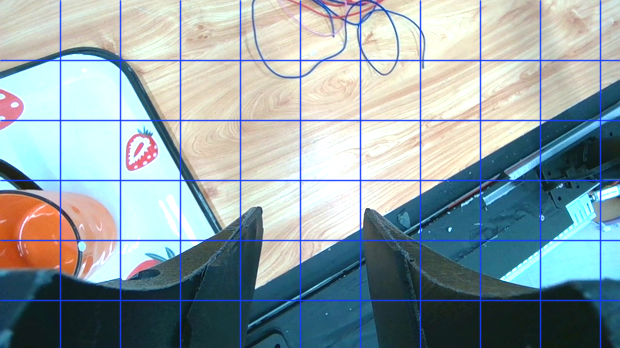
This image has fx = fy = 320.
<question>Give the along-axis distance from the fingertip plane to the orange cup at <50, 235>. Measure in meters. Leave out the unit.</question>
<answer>0.057</answer>
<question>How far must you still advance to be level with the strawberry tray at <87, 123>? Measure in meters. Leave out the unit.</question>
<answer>0.148</answer>
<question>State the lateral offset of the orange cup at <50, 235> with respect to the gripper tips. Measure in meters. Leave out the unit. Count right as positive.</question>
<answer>-0.239</answer>
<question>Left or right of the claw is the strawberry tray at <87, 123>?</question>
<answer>left</answer>
